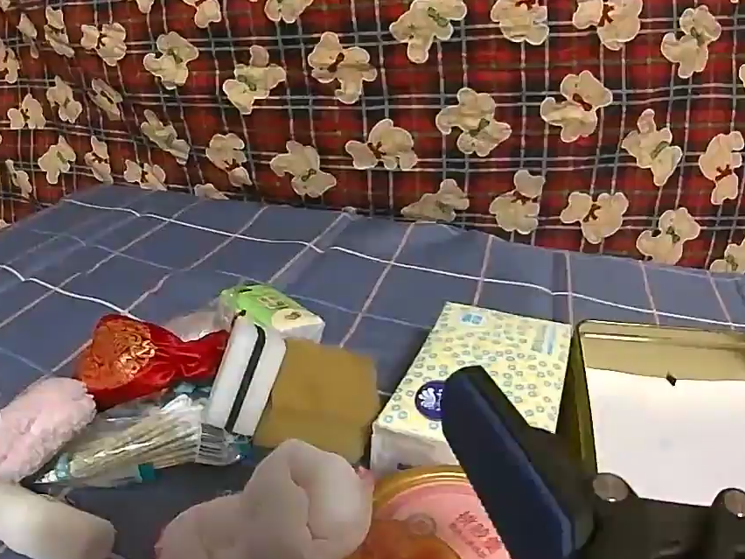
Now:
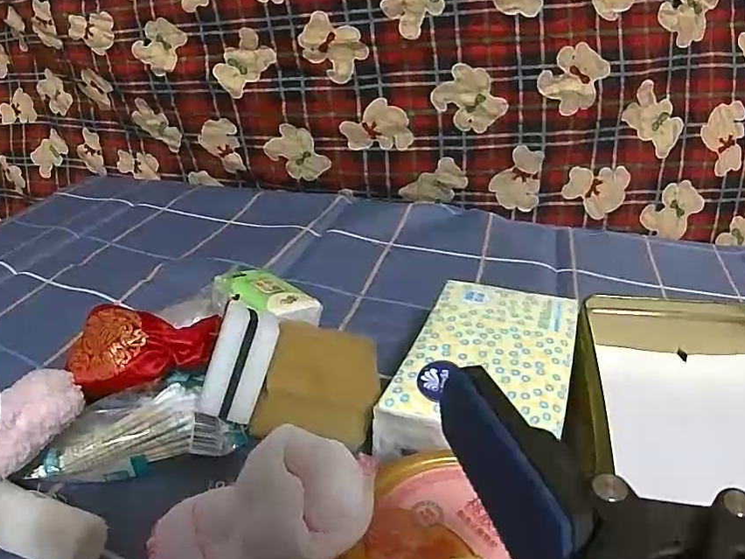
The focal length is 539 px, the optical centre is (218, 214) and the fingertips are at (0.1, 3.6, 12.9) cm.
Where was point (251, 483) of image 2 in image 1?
[257, 492]
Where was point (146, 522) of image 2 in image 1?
[153, 527]
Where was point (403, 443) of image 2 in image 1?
[400, 458]
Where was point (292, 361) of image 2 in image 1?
[295, 377]
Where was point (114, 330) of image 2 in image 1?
[124, 340]
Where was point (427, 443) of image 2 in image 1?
[422, 459]
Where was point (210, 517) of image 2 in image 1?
[216, 523]
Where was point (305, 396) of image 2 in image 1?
[307, 411]
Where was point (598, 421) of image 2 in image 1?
[586, 444]
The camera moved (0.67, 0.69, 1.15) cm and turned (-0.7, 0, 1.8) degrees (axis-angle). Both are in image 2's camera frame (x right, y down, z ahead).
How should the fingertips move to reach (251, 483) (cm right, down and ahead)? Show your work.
Same point in image 1: (257, 492)
Lens distortion: too large to triangulate
Estimated depth ≈ 16.5 cm
Right of the camera ≈ 1.1 cm
Down from the camera ≈ 9.0 cm
Offset = (right, down, depth) − fingertips = (1.1, 9.0, 16.5) − (0.1, 3.6, 12.9) = (1.0, 5.4, 3.6) cm
Would the fingertips close on that exact spot? no
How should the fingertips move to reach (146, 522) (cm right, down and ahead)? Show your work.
Same point in image 1: (153, 527)
Lens distortion: too large to triangulate
Estimated depth ≈ 23.9 cm
Right of the camera ≈ -3.6 cm
Down from the camera ≈ 15.6 cm
Offset = (right, down, depth) − fingertips = (-3.6, 15.6, 23.9) − (0.1, 3.6, 12.9) = (-3.7, 12.0, 11.0) cm
Would the fingertips close on that exact spot? no
